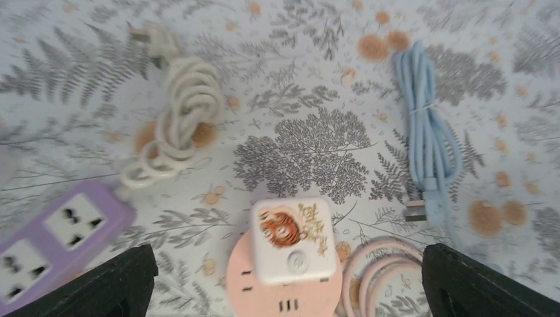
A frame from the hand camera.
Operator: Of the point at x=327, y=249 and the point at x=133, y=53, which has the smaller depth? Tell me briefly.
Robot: Going with the point at x=327, y=249.
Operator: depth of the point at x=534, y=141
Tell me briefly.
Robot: It's 0.359 m away.
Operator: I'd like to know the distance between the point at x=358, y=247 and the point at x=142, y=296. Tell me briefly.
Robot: Just about 0.237 m.
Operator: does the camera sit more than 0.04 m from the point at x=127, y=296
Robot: yes
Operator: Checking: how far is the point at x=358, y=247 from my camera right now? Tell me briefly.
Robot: Its depth is about 0.287 m.
